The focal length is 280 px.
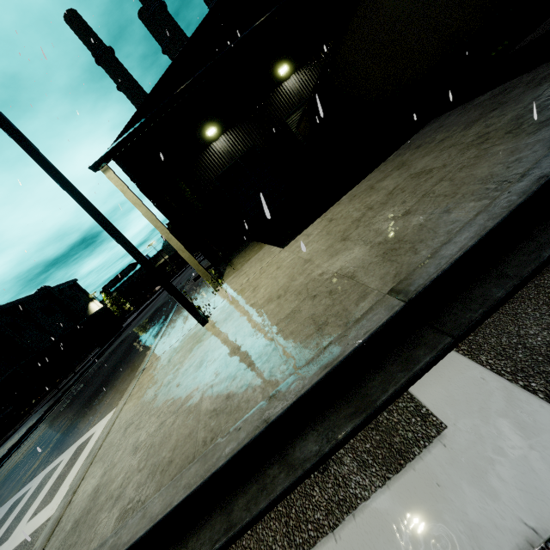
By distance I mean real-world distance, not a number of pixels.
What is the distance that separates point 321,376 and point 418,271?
1.35 m

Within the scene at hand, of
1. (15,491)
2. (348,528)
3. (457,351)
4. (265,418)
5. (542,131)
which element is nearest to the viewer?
(348,528)

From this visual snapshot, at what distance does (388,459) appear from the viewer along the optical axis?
5.82ft

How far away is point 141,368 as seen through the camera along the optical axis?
25.3ft

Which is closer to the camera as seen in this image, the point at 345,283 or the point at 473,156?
the point at 345,283

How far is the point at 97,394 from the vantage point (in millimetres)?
11086

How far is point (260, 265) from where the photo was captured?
7.77m

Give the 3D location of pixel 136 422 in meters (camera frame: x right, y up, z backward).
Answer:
(-2.36, -2.50, -4.67)

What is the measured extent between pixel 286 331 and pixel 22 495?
28.6 ft

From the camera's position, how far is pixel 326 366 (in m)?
2.43

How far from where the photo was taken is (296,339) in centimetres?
321

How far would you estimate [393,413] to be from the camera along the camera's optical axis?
2.00 meters

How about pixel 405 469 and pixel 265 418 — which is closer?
pixel 405 469

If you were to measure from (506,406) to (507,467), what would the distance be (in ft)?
1.09

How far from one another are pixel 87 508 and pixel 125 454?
25.4 inches

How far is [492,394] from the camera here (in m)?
1.66

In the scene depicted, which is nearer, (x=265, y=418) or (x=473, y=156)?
(x=265, y=418)

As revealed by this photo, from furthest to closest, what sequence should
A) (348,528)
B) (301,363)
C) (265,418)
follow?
(301,363) → (265,418) → (348,528)

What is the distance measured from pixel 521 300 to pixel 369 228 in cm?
261

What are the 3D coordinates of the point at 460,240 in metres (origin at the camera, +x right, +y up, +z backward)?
(1.72, 0.32, -2.55)

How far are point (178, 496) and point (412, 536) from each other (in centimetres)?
194

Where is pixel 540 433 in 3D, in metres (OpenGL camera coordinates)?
(1.34, -0.80, -1.39)

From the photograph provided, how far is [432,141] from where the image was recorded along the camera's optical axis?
5.91 meters
